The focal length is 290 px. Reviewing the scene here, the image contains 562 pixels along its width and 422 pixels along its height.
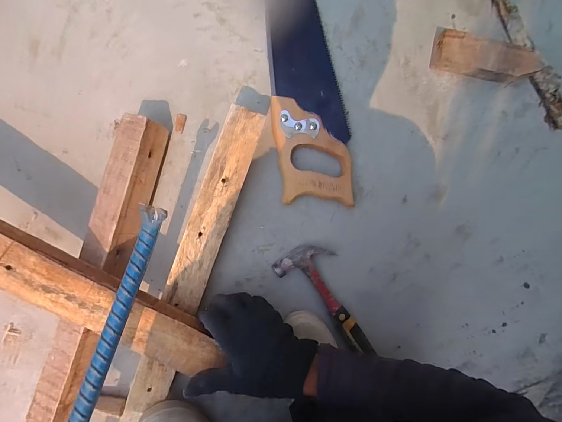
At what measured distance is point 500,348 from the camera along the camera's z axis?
563 mm

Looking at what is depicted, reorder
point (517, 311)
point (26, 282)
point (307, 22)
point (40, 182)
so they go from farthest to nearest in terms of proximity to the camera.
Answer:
point (517, 311), point (307, 22), point (40, 182), point (26, 282)

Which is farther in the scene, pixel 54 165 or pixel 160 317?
pixel 54 165

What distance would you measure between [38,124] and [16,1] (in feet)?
0.578

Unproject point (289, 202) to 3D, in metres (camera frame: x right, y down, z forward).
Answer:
(0.014, -0.014, 0.464)

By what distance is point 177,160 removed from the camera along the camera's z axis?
46.5 cm

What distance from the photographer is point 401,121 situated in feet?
1.675

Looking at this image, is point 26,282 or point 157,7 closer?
point 26,282

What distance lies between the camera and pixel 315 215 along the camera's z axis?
19.70 inches

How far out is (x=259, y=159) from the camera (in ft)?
1.577

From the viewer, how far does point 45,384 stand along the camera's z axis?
39.3 centimetres

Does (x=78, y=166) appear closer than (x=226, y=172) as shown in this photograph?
No

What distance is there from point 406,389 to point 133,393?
1.227 feet

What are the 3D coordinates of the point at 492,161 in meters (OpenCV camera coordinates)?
(0.396, -0.092, 0.547)

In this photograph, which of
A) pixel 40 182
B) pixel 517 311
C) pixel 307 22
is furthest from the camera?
pixel 517 311

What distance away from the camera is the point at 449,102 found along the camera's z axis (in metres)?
0.533

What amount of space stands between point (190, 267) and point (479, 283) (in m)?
0.523

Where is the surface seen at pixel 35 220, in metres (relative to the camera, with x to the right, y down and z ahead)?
(-0.366, 0.014, 0.437)

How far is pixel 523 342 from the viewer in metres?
0.570

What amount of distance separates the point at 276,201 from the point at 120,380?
377mm

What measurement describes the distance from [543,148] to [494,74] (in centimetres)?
17.5

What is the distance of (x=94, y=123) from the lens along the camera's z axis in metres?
0.447
